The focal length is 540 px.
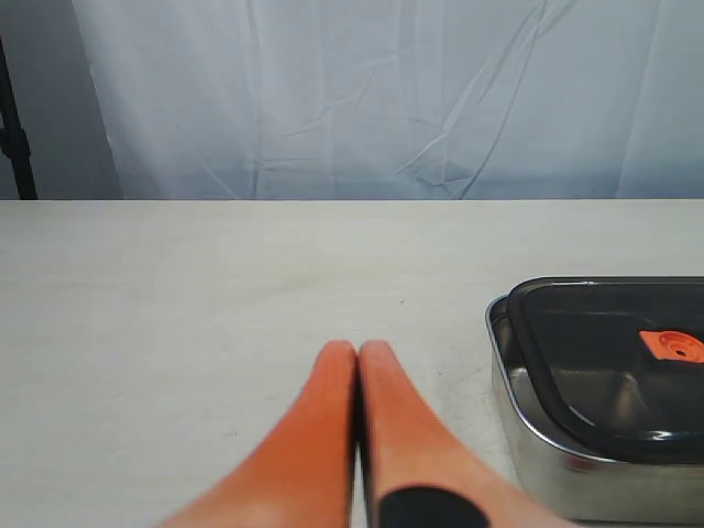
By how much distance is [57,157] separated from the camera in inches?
29.38

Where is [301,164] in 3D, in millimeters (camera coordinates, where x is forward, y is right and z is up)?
(742, -66, 103)

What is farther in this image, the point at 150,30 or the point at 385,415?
the point at 150,30

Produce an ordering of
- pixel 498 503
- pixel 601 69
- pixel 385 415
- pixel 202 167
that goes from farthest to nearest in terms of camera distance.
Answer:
pixel 202 167 > pixel 601 69 > pixel 385 415 > pixel 498 503

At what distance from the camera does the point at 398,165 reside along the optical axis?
2.424ft

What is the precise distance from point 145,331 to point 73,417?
96 millimetres

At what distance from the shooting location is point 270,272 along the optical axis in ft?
1.78

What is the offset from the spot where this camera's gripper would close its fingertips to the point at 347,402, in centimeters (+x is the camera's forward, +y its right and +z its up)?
(-2.9, -0.2, 0.5)

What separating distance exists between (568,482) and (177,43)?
621mm

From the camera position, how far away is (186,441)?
13.97 inches

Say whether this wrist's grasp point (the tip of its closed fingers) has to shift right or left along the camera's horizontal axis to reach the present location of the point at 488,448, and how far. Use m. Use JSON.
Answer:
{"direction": "right", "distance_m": 0.087}

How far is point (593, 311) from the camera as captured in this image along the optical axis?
0.35 m

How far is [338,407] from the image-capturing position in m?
0.09

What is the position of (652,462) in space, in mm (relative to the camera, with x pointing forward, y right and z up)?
(260, 144, -106)

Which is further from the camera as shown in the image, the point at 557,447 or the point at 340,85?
the point at 340,85

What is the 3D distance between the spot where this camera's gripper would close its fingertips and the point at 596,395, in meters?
0.22

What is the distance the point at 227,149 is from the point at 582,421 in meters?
0.58

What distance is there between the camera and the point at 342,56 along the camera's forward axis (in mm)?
670

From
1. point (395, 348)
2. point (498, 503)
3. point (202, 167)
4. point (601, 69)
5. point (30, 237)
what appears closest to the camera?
point (498, 503)

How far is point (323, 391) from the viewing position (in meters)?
0.09

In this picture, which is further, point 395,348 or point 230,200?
point 230,200

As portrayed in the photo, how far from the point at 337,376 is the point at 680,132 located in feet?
2.50

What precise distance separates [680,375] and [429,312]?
0.696 ft

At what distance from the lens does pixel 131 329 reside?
18.14 inches

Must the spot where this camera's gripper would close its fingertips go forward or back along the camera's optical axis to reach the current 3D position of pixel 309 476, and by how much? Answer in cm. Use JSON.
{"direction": "back", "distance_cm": 5.1}

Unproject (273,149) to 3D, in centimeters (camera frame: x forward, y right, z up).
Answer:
(73.2, -10.4, 12.2)

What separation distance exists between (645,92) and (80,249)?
0.69 meters
